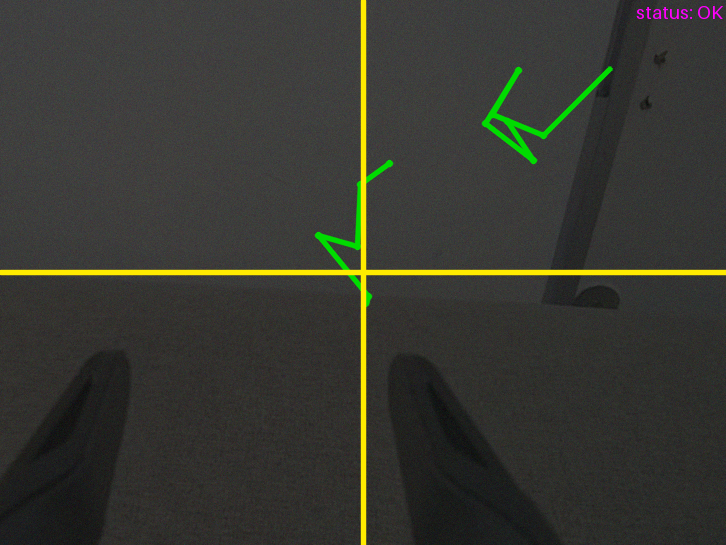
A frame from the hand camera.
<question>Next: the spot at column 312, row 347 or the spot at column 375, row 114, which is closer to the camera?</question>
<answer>the spot at column 312, row 347</answer>
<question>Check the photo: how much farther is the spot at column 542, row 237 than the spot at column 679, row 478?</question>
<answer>approx. 30.4 centimeters</answer>
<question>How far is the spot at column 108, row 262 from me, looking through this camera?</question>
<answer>approx. 59.0 centimeters</answer>
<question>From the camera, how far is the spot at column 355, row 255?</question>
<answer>approx. 60.9 centimeters</answer>
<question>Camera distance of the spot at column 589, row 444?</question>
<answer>approx. 32.4 centimeters</answer>
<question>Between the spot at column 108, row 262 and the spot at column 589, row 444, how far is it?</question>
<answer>approx. 43.9 centimeters</answer>
